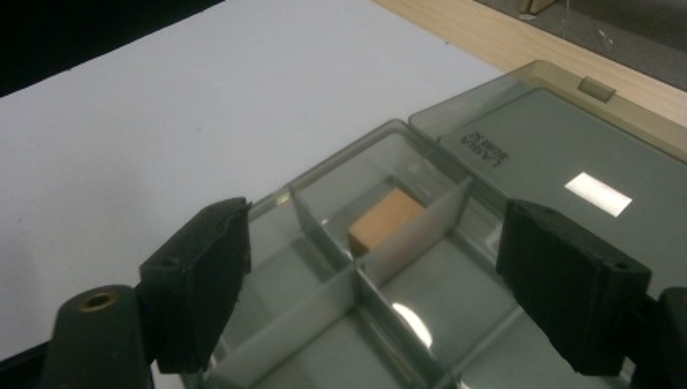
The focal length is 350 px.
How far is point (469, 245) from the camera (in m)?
0.177
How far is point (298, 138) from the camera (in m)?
0.231
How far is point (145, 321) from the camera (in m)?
0.065
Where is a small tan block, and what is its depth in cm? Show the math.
Location: (397, 209)
Edge pixels: (352, 247), (410, 198)
Span in the image = sqrt((410 - 352)**2 + (247 - 198)**2) = 76 px
Physical span ~ 3.8 cm
Depth = focal length * physical span / span in the image = 350 * 3.8 / 76 = 17.5 cm
